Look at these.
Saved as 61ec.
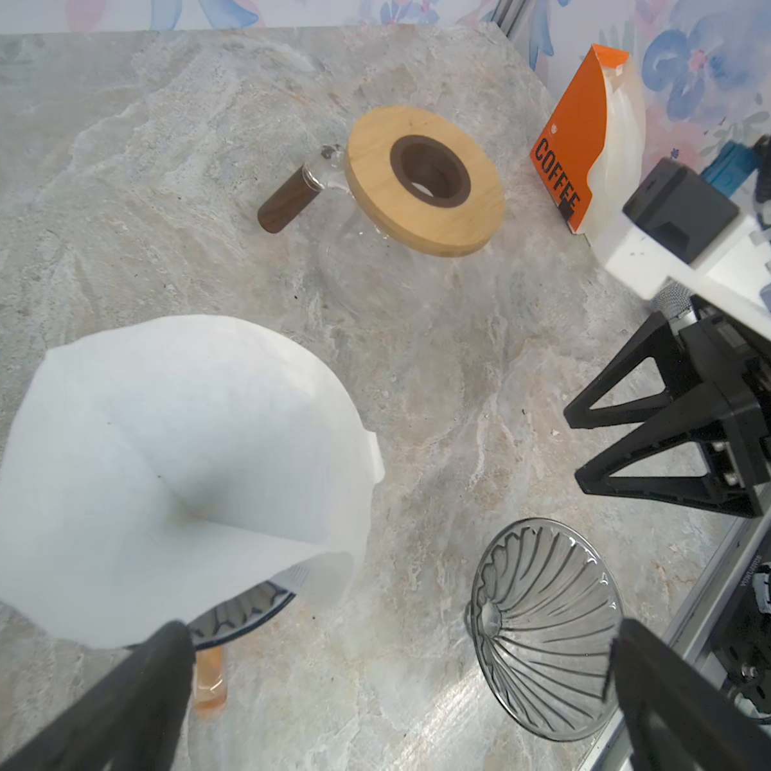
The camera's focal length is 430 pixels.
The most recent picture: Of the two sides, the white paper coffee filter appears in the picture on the left.
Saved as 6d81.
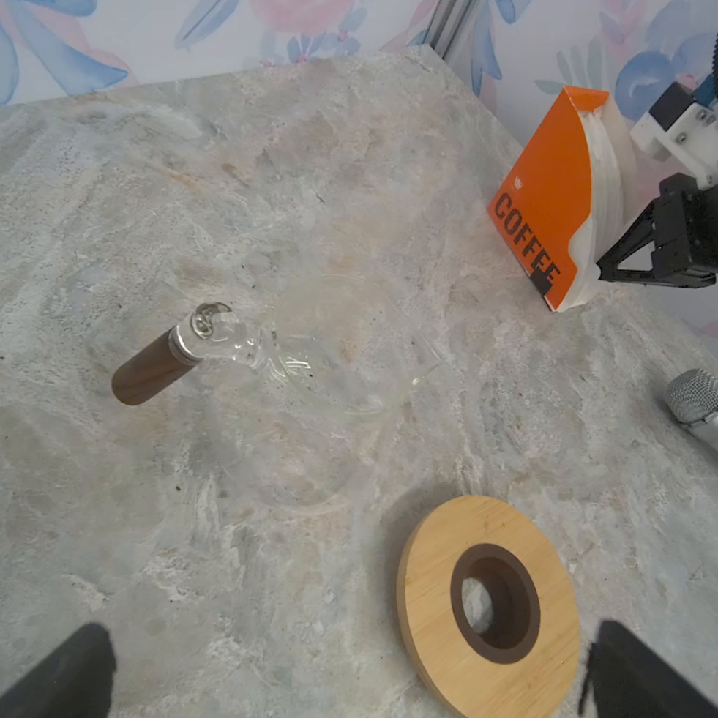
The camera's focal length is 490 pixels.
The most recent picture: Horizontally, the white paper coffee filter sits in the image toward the right.
